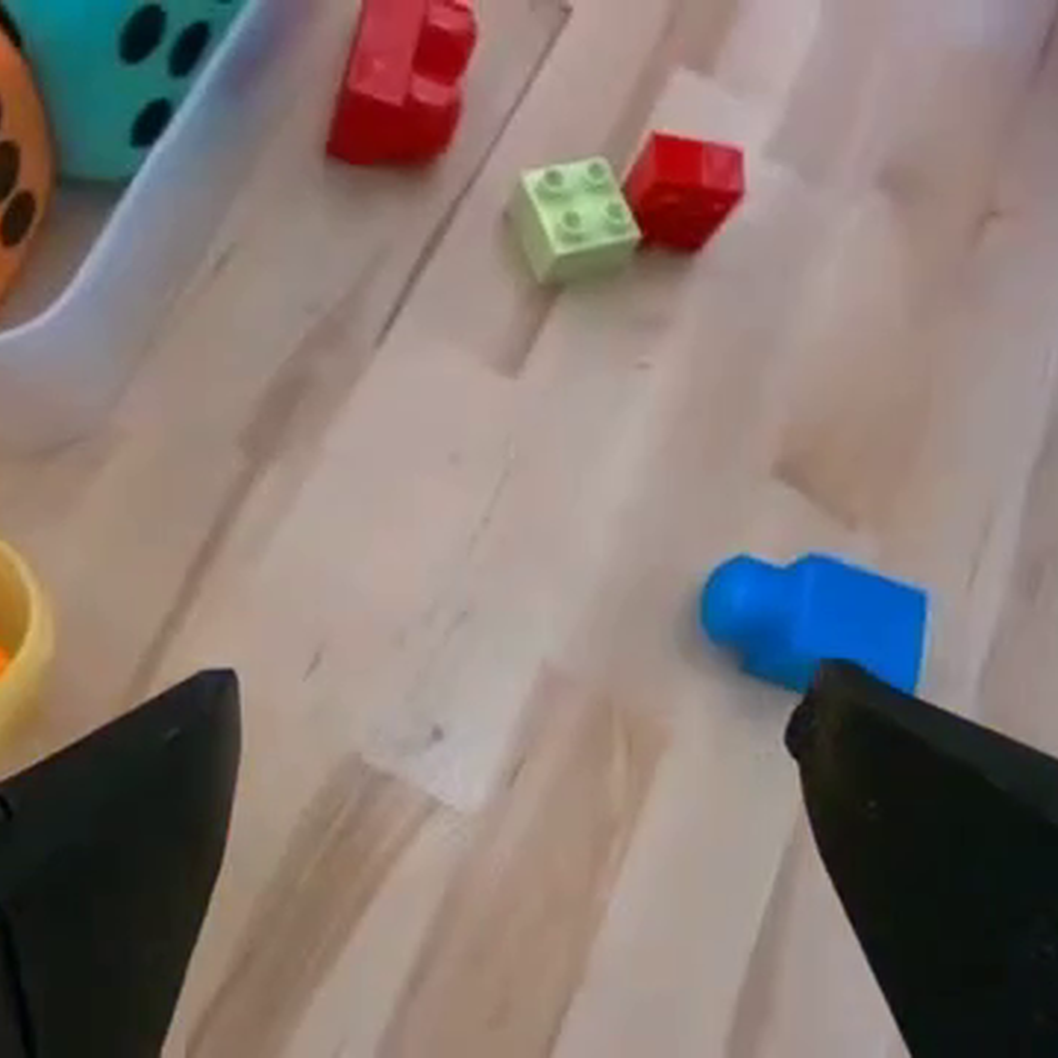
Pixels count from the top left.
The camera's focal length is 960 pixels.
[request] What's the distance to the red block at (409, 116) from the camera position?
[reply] 0.300 m.
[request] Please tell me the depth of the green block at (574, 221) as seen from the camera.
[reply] 0.304 m.
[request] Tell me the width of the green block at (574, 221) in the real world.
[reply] 0.035 m.
